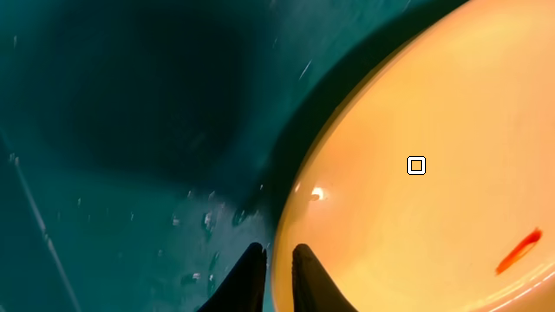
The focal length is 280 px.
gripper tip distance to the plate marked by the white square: 6.2 cm
